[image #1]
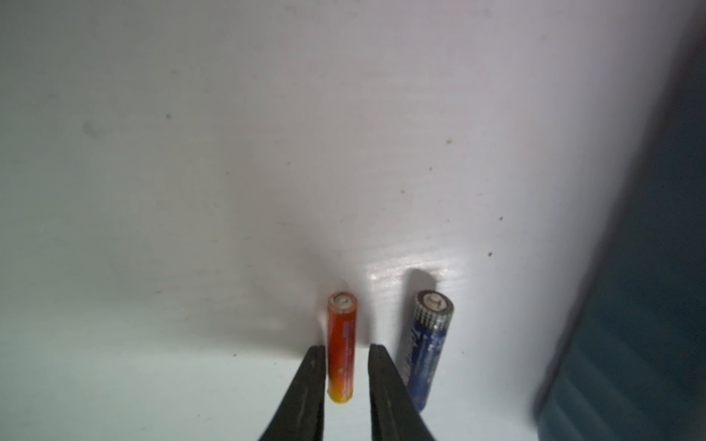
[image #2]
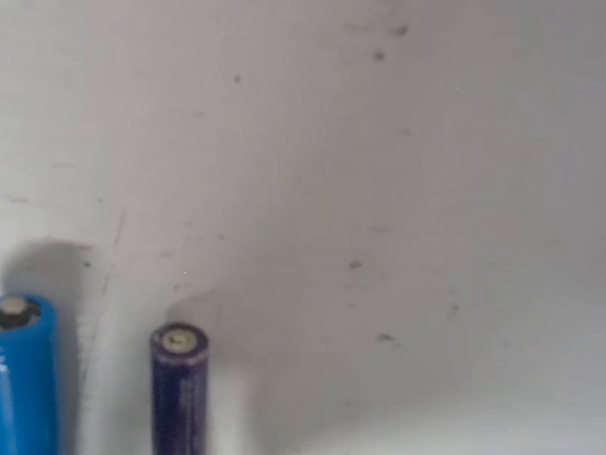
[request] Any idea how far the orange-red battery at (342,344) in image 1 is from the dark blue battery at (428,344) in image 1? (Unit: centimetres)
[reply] 3.0 cm.
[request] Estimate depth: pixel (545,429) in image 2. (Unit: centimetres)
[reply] 11.5 cm.
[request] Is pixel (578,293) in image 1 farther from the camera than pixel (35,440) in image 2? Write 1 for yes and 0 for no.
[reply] 1
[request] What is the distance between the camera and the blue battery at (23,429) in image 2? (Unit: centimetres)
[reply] 7.4 cm.
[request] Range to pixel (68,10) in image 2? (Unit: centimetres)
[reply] 6.4 cm.
